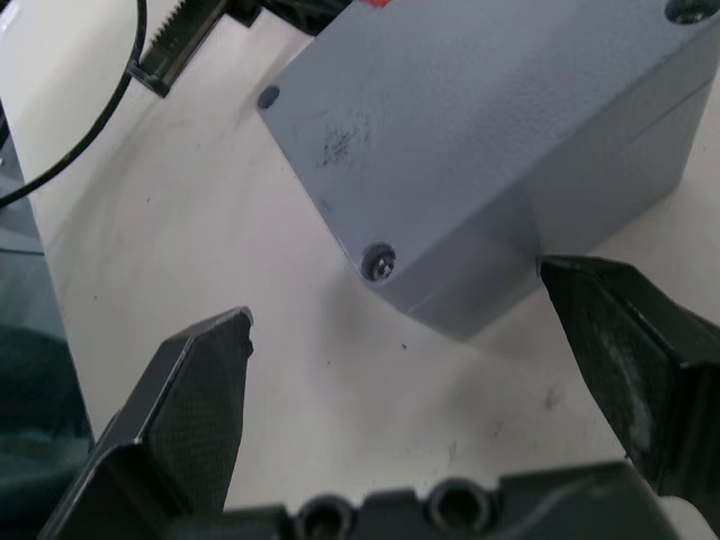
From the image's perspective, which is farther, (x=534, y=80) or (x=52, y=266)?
(x=52, y=266)

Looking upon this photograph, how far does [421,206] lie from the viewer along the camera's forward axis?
0.270ft

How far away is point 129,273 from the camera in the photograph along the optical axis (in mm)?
199

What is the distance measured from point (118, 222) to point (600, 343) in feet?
0.724

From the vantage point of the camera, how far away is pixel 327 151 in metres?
0.098

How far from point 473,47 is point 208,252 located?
13.6 centimetres

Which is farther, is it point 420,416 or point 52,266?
point 52,266

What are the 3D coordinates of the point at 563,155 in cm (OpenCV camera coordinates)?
(3.5, -2.0, 7.5)

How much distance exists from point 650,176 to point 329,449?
111mm

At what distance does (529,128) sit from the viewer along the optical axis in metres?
0.076

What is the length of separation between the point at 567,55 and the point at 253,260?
12.9 cm

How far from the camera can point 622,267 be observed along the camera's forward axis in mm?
79

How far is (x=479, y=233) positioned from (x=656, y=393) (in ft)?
0.127

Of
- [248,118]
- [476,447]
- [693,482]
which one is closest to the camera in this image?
[693,482]

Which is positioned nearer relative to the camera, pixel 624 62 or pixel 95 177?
pixel 624 62

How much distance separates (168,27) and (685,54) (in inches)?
5.62

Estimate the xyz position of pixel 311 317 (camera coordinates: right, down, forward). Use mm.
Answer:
(-18, 16, 150)

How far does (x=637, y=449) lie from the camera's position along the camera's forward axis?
0.234 ft

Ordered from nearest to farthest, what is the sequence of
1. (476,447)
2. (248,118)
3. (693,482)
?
(693,482) → (476,447) → (248,118)

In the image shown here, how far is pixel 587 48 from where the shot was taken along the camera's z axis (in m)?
0.075

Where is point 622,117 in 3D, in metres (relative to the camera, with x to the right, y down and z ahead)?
(0.045, -0.027, 0.074)

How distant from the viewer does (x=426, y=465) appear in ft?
0.384

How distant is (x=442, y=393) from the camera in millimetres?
123
